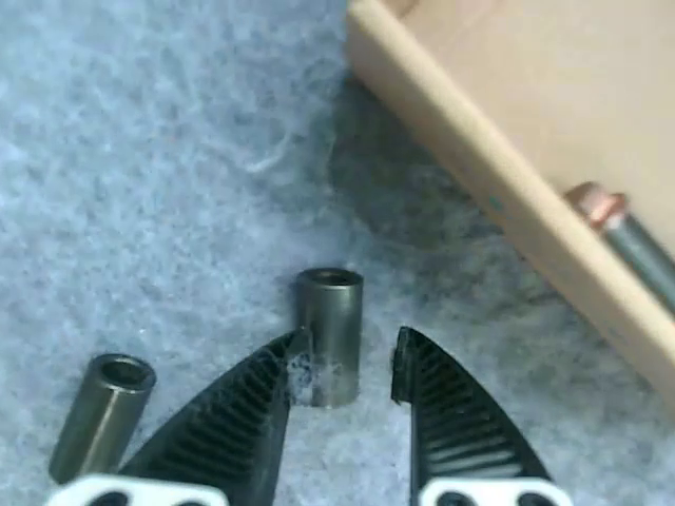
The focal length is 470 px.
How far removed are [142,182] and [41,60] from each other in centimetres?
4.0

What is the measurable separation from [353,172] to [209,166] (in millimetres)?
39

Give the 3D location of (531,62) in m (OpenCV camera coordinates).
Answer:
(0.047, -0.049, 0.123)

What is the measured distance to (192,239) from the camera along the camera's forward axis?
133 mm

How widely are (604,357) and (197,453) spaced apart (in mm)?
116

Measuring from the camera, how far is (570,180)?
12.9 centimetres

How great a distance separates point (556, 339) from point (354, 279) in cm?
6.3

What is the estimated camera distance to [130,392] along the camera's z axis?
129mm

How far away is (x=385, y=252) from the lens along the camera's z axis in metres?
0.134

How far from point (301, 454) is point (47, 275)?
9.0cm

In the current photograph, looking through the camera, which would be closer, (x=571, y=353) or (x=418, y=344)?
(x=418, y=344)

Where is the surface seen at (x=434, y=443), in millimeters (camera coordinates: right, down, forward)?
(15, 34, 86)

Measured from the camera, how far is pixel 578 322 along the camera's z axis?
138 millimetres

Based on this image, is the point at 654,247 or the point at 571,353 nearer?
the point at 654,247

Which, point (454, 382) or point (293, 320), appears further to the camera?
point (293, 320)

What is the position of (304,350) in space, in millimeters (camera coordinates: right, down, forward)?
(-11, 23, 113)

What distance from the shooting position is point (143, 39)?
4.85 inches

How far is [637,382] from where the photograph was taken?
0.464 ft

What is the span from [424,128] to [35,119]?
0.103 metres

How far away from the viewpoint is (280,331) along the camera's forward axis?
0.454 ft

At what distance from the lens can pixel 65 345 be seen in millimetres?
138
